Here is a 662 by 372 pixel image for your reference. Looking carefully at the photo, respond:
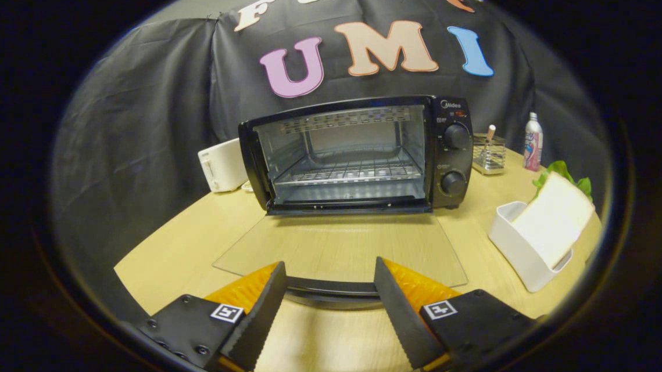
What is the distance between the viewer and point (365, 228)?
27.2 cm

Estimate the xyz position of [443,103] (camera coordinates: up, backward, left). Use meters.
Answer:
(0.123, -0.190, -0.141)

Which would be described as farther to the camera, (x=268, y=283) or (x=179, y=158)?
(x=179, y=158)

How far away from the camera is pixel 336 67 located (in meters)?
0.616

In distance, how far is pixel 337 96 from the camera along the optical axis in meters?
0.679

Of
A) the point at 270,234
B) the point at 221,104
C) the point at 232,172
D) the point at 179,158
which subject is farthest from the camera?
the point at 221,104

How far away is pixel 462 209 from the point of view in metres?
0.268

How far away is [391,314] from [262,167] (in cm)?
27.6

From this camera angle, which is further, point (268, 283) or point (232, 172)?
point (232, 172)

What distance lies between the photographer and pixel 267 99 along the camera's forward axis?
0.749m

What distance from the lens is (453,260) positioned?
176 mm

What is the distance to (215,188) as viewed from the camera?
1.693 ft

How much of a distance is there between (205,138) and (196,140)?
0.179 feet

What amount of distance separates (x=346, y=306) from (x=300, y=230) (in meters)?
0.172

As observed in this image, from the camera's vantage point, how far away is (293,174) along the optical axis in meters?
0.375

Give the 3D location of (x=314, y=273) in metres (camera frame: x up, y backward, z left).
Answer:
(-0.119, -0.203, 0.020)

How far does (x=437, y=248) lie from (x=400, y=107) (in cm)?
21.5
